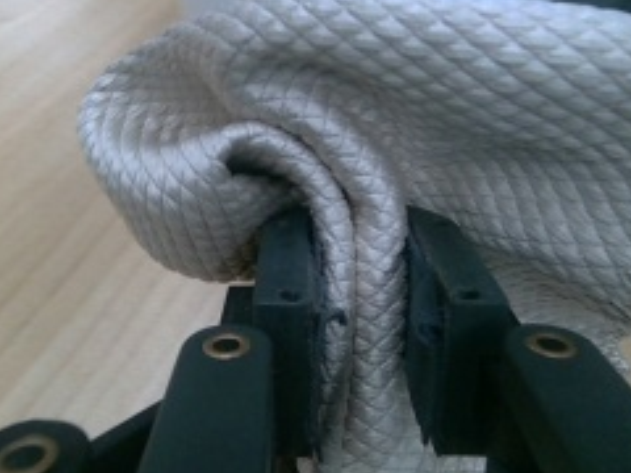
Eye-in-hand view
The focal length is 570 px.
Distance, pixel 621,300 to pixel 140,279, in inches?
=> Roughly 5.8 inches
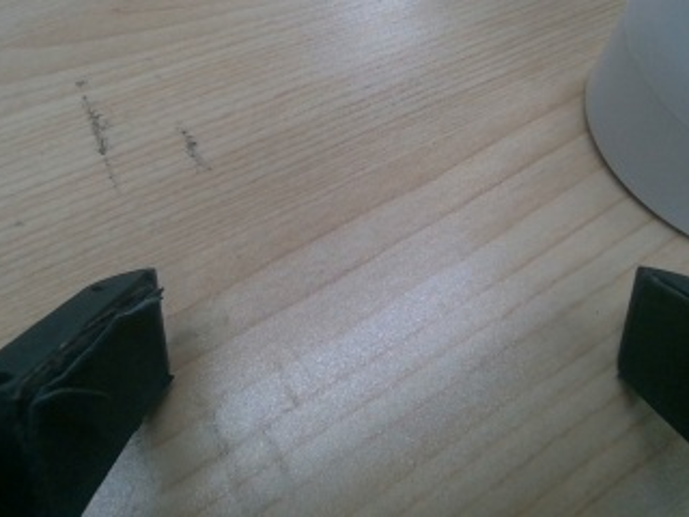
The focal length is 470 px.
Distance, pixel 179,421 to pixel 410,268, in inches?
=> Roughly 2.3 inches
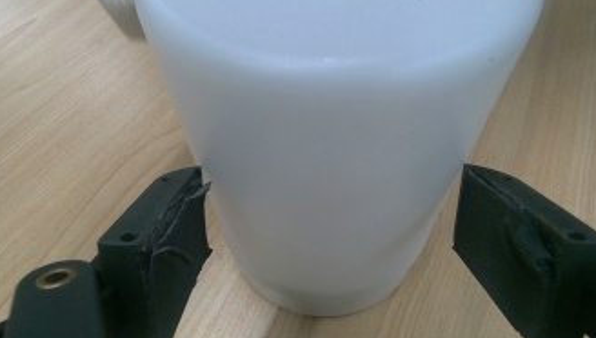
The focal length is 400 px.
Distance, pixel 35,2 to pixel 289,291, in inches?
=> Roughly 11.6 inches
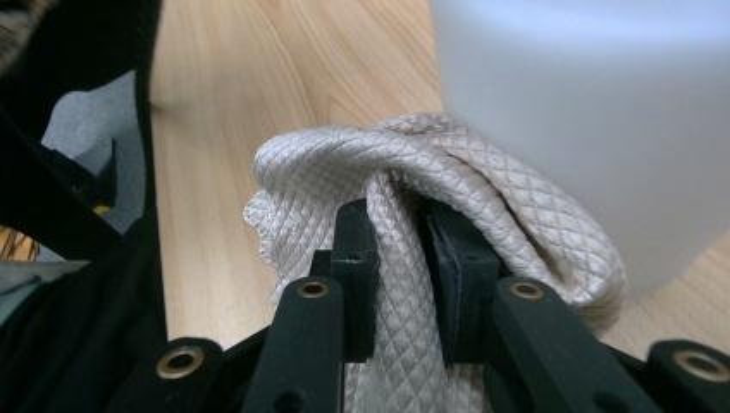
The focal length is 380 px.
Distance, pixel 69,394 to pixel 302,217, in inches?
=> Roughly 8.2 inches
